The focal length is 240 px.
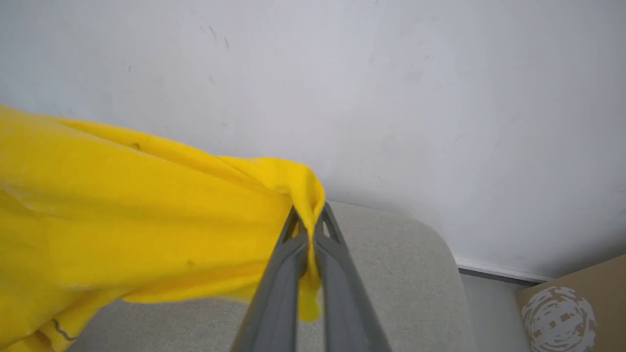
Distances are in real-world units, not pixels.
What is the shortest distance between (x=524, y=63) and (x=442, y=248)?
0.301 meters

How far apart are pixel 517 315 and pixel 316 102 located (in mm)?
810

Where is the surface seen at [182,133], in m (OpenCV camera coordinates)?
(-0.265, -0.084, 0.488)

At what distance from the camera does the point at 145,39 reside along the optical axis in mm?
345

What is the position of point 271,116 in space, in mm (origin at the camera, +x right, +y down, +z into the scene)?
(-71, -102, 420)

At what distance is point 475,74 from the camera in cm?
31.2

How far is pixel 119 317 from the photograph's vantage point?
0.861 ft

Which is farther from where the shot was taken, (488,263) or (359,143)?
(488,263)

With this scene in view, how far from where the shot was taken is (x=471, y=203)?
50.9 cm

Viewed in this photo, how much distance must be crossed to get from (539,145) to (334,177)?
13.91 inches

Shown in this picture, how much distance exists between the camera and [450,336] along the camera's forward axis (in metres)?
0.318

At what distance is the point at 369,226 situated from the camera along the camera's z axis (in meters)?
0.414

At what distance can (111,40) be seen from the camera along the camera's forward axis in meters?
0.354

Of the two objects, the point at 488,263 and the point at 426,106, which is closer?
the point at 426,106

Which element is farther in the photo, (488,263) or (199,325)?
(488,263)

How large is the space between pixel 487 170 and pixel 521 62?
0.205m

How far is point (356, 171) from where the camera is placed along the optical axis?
49.4cm

